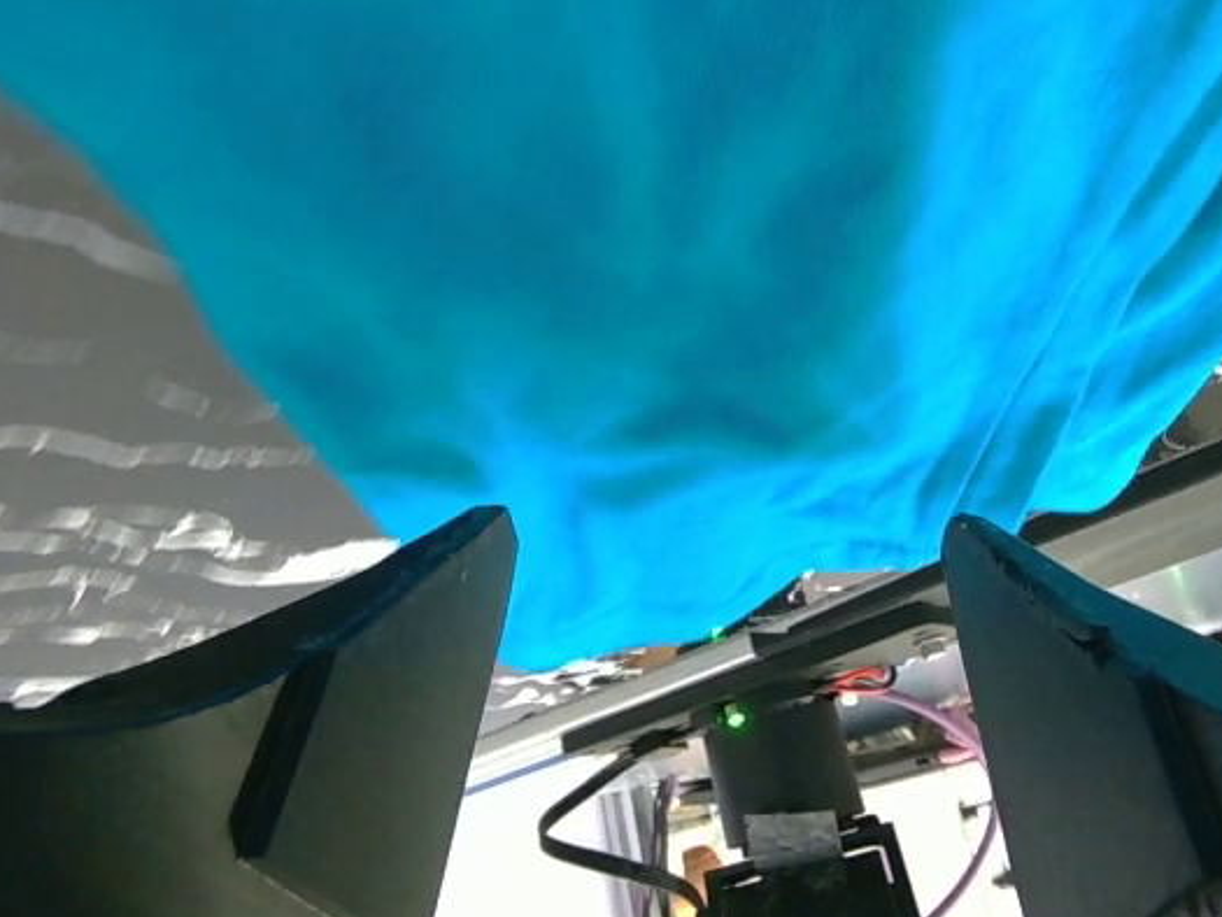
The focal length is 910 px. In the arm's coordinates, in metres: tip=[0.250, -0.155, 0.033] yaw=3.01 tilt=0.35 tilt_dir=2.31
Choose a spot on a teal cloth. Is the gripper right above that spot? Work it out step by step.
Teal cloth: at (743, 212)
Going straight down, the gripper lands at: (707, 459)
Offset right in the picture ~ 0.007 m
Offset up in the picture ~ 0.057 m
Picture right, in the arm's axes = (cos(yaw), sin(yaw)) = (cos(3.01), sin(3.01)) = (-0.991, 0.131)
Picture up, in the arm's axes = (-sin(yaw), cos(yaw)) = (-0.131, -0.991)
Move = offset right * picture right + offset up * picture up = 0.007 * (-0.991, 0.131) + 0.057 * (-0.131, -0.991) = (-0.014, -0.056) m
Goal = tip + move = (0.250, -0.155) + (-0.014, -0.056) = (0.236, -0.211) m
Distance to move = sqrt((-0.014)**2 + (-0.056)**2) = 0.058 m
Lined up (within 0.02 m)? 0.058 >= 0.02, so no
